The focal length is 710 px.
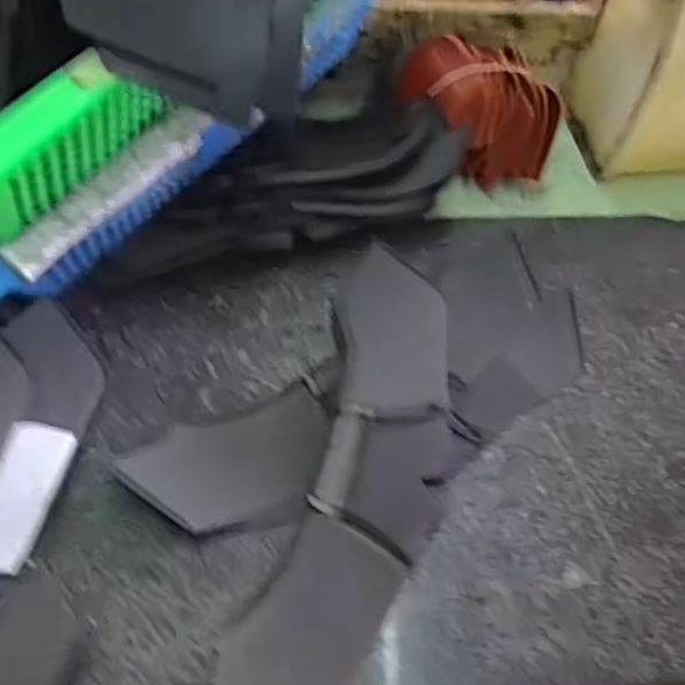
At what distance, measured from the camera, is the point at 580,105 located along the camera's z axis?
0.635 metres

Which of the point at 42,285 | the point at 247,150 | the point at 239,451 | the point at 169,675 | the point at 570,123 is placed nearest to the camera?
the point at 169,675

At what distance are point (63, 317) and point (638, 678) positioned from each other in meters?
0.406

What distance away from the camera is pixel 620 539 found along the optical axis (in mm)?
418

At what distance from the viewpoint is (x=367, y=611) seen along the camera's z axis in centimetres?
39.0

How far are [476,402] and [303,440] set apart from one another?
0.114 meters

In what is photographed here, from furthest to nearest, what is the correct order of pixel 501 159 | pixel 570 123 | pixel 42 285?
1. pixel 570 123
2. pixel 501 159
3. pixel 42 285

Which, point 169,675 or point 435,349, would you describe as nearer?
point 169,675

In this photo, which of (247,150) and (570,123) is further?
(570,123)

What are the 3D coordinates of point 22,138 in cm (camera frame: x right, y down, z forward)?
(-12.6, -8.0, 28.4)

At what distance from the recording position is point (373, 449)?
1.408ft

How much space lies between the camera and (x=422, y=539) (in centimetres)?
40.6

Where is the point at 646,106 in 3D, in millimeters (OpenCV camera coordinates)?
(241, -187, 548)

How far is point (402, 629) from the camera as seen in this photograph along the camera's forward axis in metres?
0.387

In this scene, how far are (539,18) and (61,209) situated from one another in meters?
0.443

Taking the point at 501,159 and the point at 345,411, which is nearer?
the point at 345,411

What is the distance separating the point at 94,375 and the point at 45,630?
0.499ft

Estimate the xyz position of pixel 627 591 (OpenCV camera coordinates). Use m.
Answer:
(0.162, 0.142, 0.401)

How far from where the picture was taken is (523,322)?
0.489 meters

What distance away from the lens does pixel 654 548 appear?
41.5 cm

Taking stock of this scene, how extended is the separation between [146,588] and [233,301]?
19.4 cm

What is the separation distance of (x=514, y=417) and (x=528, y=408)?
0.012 metres

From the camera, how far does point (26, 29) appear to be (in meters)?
0.314
